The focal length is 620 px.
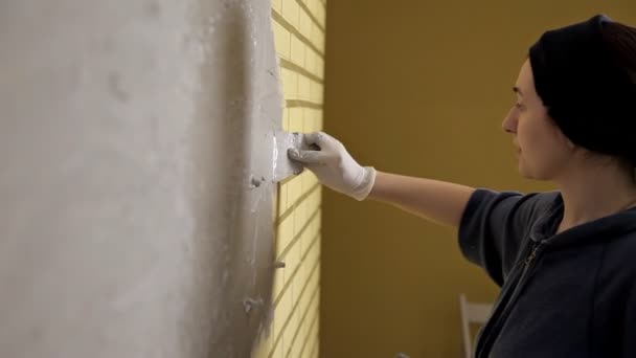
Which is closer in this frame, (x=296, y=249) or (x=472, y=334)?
(x=296, y=249)

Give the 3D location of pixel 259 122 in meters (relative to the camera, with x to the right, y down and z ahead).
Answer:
(-0.09, -0.09, 1.01)

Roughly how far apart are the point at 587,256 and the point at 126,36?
909 mm

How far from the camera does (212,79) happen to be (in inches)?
29.5

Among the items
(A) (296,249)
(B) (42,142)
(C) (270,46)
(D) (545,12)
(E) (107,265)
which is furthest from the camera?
(D) (545,12)

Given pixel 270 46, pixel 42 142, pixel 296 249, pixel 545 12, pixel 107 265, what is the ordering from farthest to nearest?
1. pixel 545 12
2. pixel 296 249
3. pixel 270 46
4. pixel 107 265
5. pixel 42 142

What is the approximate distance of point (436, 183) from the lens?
162cm

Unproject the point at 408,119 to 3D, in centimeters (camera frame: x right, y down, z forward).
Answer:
(43, -28, 293)

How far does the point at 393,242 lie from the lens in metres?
2.98

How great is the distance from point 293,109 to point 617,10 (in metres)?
2.02

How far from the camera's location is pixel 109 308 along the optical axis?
0.54m

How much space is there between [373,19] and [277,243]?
183 cm

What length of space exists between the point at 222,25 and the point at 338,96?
219cm

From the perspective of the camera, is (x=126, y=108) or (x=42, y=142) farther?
(x=126, y=108)

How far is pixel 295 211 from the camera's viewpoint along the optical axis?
168 cm

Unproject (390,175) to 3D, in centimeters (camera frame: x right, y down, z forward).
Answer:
(19, -1, 161)

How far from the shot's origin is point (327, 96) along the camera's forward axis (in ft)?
9.66

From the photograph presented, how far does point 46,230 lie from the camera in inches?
18.2

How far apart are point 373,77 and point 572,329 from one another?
6.62 ft

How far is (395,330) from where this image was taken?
9.79 feet

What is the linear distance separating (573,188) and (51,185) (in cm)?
101

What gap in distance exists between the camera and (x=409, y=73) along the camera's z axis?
2.92 metres

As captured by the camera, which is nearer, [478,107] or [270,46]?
[270,46]
